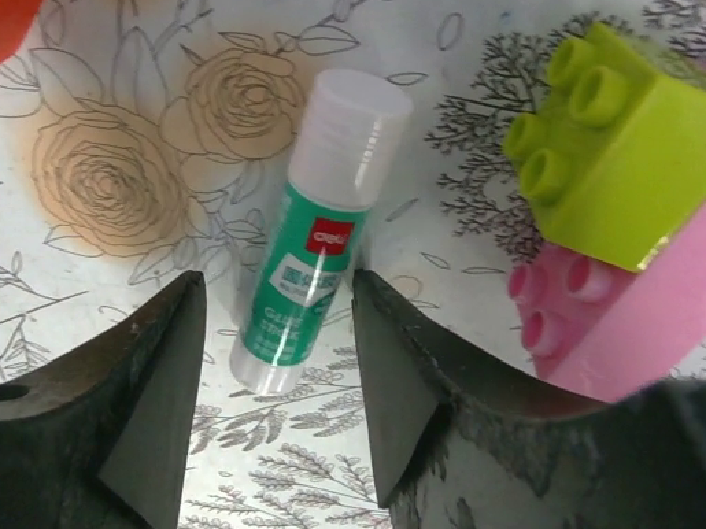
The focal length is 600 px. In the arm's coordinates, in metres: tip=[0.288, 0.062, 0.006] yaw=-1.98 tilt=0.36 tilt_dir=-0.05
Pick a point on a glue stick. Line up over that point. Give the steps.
Glue stick: at (358, 111)
Spot straight below the gripper: (277, 283)
Offset right in the image ≈ 0.017 m
Offset up in the image ≈ 0.051 m
Image right, in the arm's axes = (cos(yaw), sin(yaw)) = (cos(-1.98), sin(-1.98)) = (-0.398, -0.917)
Image up, in the arm's axes = (-sin(yaw), cos(yaw)) = (0.917, -0.398)
Move = offset right · image right + offset up · image up = 0.017 · (-0.398, -0.917) + 0.051 · (0.917, -0.398) = (0.040, -0.036) m
Goal = tip + move = (0.288, 0.062) + (0.040, -0.036) = (0.328, 0.026) m
Distance to move = √(0.040² + (-0.036)²) = 0.054 m
Lined up before the move (within 0.02 m)? 0.054 ≥ 0.02, so no
